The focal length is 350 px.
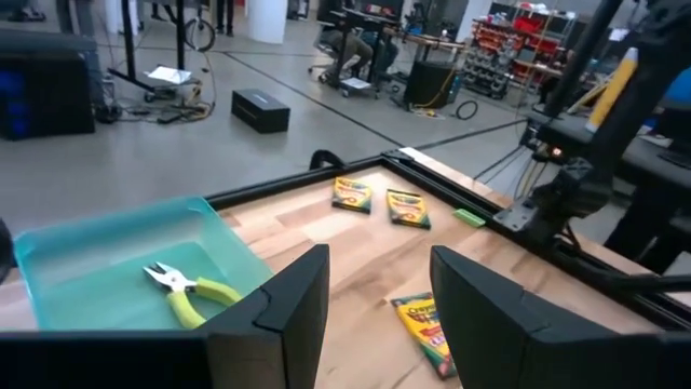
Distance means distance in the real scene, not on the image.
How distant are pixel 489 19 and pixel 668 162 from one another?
5.368 meters

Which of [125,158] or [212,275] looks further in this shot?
[125,158]

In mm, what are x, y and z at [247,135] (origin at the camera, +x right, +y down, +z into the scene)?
(-824, -507, 2856)

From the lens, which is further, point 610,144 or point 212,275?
point 610,144

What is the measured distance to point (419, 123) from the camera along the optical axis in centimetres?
403.8

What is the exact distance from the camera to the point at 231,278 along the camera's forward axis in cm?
42.6

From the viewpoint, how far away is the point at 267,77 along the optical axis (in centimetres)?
439.5

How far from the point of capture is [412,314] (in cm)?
43.0

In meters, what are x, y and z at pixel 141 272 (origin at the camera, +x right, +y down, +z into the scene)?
(-0.242, 0.088, 0.406)

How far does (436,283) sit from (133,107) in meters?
3.325

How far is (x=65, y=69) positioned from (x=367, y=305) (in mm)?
2560

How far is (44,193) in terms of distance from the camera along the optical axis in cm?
176.3

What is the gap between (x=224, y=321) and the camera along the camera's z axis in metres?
0.062

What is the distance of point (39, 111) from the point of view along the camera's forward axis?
2.115 m

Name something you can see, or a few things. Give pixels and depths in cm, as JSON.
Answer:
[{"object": "teal tray", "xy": [76, 254], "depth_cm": 38.7}]

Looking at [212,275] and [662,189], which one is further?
[662,189]

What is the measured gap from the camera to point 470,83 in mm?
5877

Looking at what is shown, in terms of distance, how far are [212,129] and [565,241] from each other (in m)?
2.721
